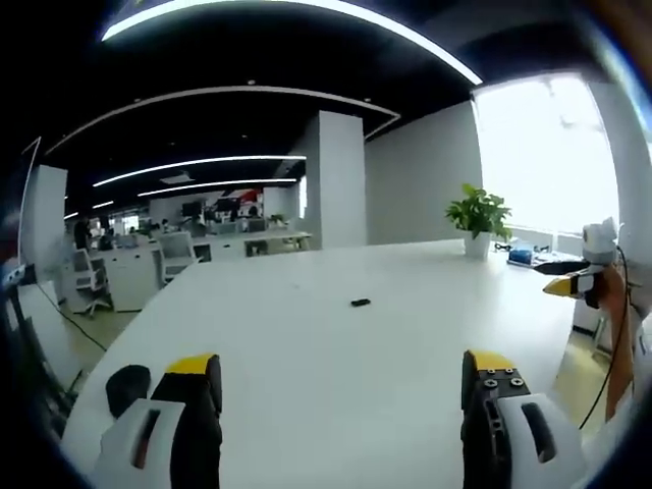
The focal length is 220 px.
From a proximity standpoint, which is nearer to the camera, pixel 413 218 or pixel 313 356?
pixel 313 356

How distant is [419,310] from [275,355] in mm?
306

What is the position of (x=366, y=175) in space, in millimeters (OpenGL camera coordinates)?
(634, 1676, -4336)

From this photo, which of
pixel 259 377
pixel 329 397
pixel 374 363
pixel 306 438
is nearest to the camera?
pixel 306 438

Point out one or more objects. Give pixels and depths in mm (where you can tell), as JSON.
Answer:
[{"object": "window", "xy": [545, 153]}, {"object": "white desk", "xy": [336, 346], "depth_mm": 316}]

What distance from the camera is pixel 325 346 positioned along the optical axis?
317 mm

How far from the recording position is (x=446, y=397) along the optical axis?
0.18m

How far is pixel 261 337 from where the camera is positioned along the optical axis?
336 millimetres

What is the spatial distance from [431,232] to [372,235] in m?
1.54

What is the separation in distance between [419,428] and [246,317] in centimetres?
37.8

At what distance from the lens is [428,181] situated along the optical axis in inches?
114.93

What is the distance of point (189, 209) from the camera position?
457.4 cm

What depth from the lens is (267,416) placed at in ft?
0.57

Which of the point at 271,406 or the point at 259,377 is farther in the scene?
the point at 259,377

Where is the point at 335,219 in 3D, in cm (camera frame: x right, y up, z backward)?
(-1.0, 55.1, -334.8)

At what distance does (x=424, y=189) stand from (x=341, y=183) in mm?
1298

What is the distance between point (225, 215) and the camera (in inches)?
195.22

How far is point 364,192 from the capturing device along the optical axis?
136.55 inches
